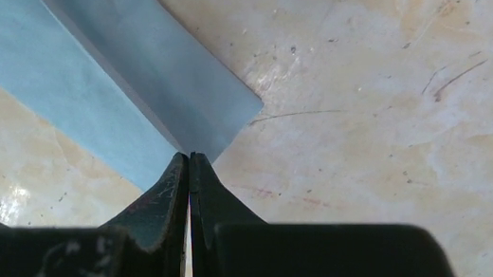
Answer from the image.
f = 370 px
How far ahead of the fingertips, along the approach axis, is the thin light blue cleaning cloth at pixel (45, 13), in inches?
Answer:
About 2.0 inches
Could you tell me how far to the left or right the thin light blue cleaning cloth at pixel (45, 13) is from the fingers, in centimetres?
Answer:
6.2 centimetres left
